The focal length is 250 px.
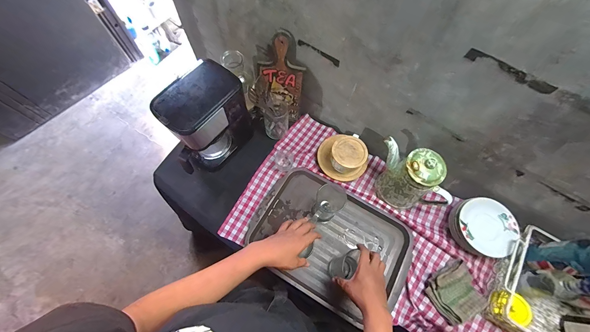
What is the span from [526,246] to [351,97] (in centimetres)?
58.3

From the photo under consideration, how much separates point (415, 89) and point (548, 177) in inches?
13.63

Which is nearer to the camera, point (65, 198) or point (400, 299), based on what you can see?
point (400, 299)

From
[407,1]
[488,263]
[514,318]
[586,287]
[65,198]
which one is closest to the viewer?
[407,1]

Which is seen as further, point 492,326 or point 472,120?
point 492,326

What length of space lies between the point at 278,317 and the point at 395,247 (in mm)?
446

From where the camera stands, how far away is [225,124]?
650mm

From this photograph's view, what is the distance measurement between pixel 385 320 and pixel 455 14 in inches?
21.57

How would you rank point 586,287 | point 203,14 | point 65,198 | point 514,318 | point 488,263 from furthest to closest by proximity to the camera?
point 65,198
point 203,14
point 488,263
point 514,318
point 586,287

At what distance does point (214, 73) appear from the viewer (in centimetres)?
61.0

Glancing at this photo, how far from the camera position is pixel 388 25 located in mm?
490

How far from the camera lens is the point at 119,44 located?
181.9 centimetres

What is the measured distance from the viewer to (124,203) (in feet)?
4.818

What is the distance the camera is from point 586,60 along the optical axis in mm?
364

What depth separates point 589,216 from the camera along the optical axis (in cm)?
56.1

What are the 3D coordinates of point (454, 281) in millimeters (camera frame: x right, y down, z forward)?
(404, 293, 636)

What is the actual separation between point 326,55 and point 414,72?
223mm

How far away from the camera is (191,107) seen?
575 mm

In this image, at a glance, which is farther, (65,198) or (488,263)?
(65,198)

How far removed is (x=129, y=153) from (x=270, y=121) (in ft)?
4.014

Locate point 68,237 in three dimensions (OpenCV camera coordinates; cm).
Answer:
(-121.1, 38.4, 133.9)

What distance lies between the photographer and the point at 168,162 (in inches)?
30.29

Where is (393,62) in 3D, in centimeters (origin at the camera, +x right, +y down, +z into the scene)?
(21.6, -22.7, 55.1)
